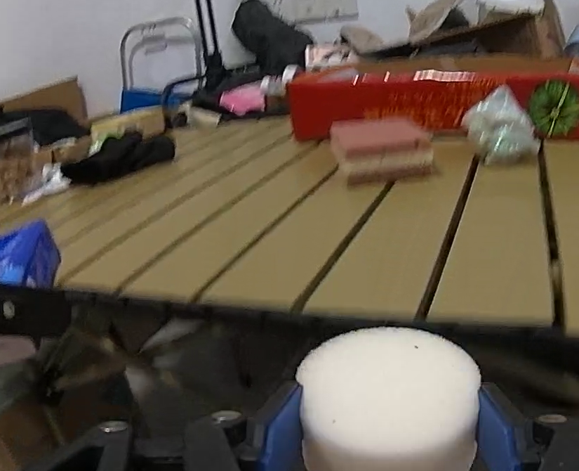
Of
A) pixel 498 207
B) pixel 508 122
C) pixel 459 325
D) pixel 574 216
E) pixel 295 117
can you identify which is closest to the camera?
pixel 459 325

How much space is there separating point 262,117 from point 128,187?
39.9 cm

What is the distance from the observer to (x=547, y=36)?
76.3 centimetres

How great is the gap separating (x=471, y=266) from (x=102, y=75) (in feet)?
5.38

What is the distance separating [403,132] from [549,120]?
0.17 m

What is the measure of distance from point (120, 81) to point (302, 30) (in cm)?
65.3

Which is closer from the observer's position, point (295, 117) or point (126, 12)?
point (295, 117)

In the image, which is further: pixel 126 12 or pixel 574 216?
pixel 126 12

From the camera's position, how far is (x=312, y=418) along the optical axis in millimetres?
120

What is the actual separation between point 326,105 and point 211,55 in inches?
27.78

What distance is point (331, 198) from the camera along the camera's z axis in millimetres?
390

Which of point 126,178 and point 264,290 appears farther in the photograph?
point 126,178

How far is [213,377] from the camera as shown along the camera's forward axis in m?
1.04

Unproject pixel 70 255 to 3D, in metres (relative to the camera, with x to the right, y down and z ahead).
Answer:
(-0.169, 0.013, 0.375)

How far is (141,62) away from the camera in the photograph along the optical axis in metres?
1.55

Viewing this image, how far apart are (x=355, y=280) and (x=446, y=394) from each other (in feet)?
0.48

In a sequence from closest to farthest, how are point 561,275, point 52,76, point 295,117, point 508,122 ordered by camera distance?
point 561,275 → point 508,122 → point 295,117 → point 52,76

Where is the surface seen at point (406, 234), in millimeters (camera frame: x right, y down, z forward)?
(69, -1, 304)

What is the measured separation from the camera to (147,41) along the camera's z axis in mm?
1510

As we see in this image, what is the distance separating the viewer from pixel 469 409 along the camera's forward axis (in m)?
0.11

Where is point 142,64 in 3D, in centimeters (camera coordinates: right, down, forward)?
(-47.9, -53.6, 155.3)

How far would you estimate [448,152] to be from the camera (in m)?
0.47

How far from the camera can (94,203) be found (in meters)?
0.51
